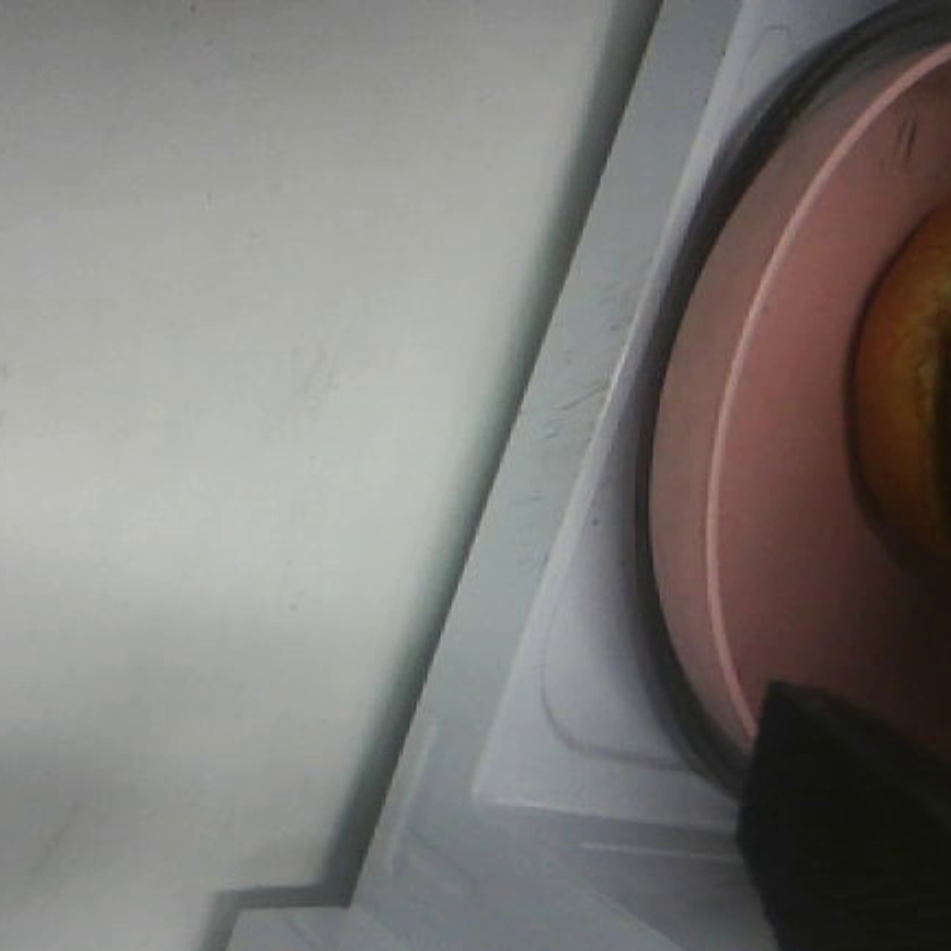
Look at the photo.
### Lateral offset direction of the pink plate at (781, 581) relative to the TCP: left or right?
Right.

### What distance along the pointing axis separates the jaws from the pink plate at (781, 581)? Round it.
7 inches.

